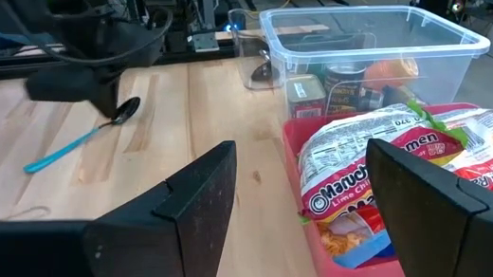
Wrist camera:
> A vertical line starts at the photo's centre and slides sideways. To cross the teal handle before reaching a side edge, which way should it slide, right or left?
left
> Looking at this photo directly, which side of the picture is the teal handle on, left or right?
left
